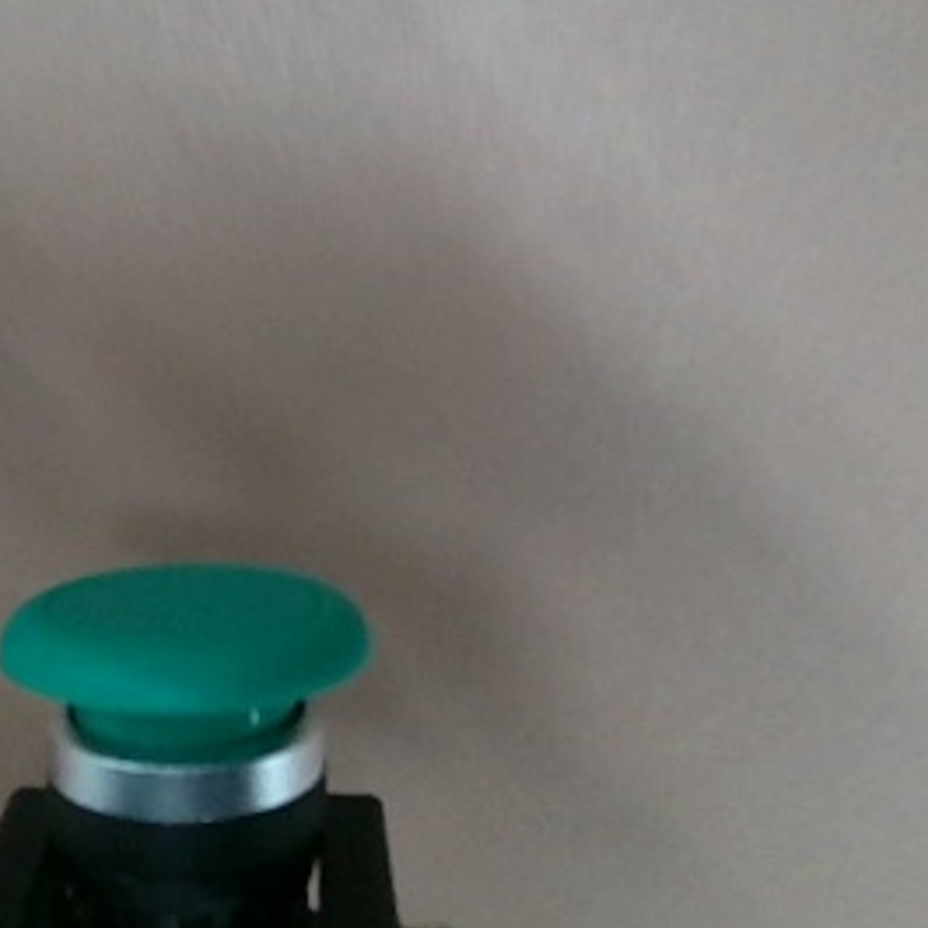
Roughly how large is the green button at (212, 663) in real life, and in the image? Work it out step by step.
Physical size ≈ 3.8 cm
Endpoints: (1, 663), (362, 663)
Size in pixels = 362 − 1 = 361 px
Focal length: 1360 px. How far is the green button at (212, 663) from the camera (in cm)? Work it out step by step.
Distance = focal length × physical size / size in pixels = 1360 × 3.8 / 361 = 14.3 cm
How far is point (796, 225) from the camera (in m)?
0.200
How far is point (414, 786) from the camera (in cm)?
21.8
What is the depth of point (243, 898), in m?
0.137
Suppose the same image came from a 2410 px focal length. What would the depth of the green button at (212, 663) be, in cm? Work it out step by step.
Distance = focal length × physical size / size in pixels = 2410 × 3.8 / 361 = 25.4 cm
